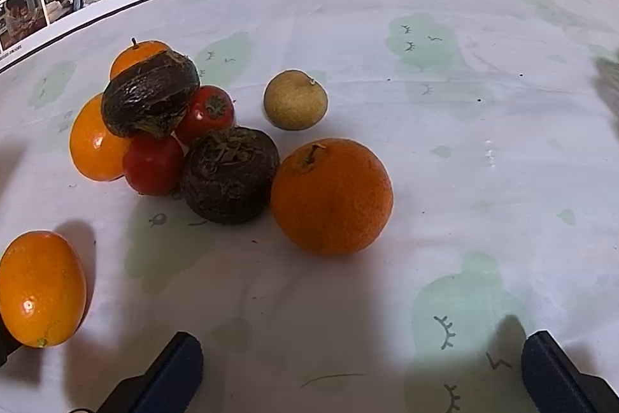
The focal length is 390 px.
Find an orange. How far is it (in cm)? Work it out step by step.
Location: (332, 197)
Opposite edges: (273, 212), (390, 183)
Apparent size = √((390 − 273)² + (212 − 183)²) = 121 px
Real size ≈ 3.7 cm
Distance from the camera = focal length × real size / apparent size = 390 × 3.7 / 121 = 11.9 cm
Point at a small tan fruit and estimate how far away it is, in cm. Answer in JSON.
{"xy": [293, 99], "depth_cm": 15.6}
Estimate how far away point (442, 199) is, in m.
0.15
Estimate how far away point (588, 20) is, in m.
0.26
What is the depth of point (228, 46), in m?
0.22
